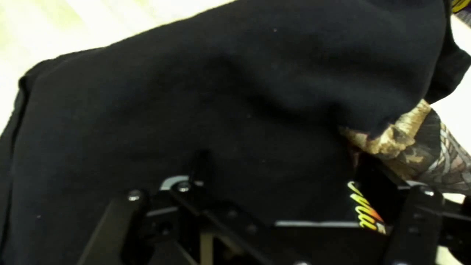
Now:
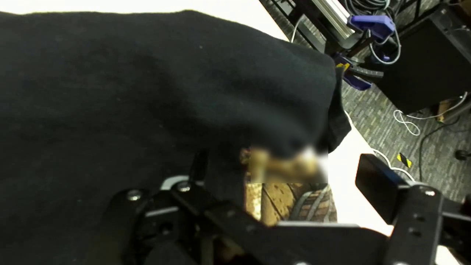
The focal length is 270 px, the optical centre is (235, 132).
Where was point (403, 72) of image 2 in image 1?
out of view
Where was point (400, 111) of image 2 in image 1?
out of view
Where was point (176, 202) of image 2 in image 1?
on the gripper
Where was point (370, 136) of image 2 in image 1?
out of view
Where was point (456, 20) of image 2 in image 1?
out of view
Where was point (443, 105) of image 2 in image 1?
out of view
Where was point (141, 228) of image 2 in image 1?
on the gripper
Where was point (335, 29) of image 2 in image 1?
out of view
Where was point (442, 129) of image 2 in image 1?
out of view
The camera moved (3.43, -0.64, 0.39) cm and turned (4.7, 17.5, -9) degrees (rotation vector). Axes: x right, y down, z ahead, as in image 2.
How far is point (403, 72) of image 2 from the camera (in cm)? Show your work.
In image 1: out of view, so can't triangulate
Estimated depth ≈ 172.3 cm
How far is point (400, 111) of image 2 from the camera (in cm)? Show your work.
In image 1: out of view, so can't triangulate
Estimated depth ≈ 191.0 cm
